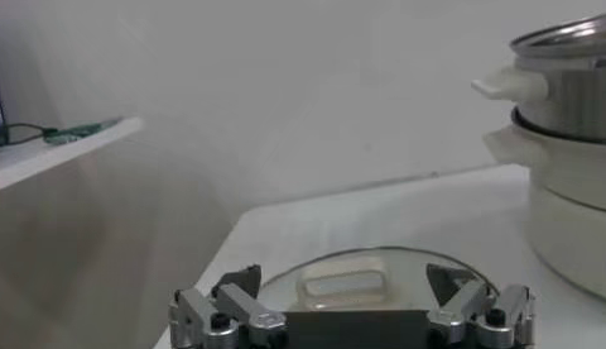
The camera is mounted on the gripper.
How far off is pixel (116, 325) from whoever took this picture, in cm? 95.2 cm, roughly.
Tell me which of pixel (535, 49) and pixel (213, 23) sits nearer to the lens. Pixel (535, 49) is closest.
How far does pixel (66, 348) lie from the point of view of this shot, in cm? Its depth is about 99.9 cm.
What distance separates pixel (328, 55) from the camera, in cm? Roughly 68.9 cm.
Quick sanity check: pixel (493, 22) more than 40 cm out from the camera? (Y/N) Y.
